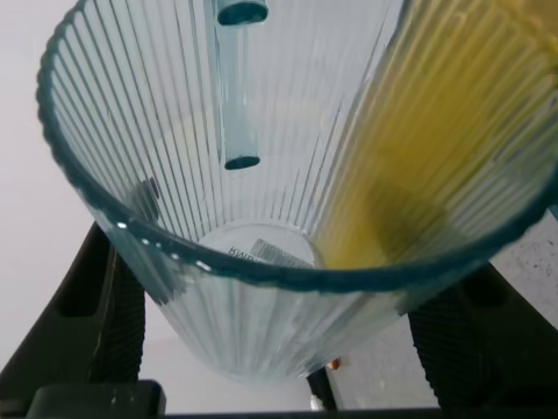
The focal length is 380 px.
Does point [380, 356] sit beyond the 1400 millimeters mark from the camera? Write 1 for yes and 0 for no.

0

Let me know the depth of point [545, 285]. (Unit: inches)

12.1 inches from the camera.

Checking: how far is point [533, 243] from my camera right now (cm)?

31.2 centimeters.

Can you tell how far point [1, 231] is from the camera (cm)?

About 47.8 centimeters from the camera.

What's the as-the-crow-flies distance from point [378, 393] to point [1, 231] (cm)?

Roughly 66.1 centimeters in a straight line.

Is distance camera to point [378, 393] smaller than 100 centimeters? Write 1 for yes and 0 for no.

1

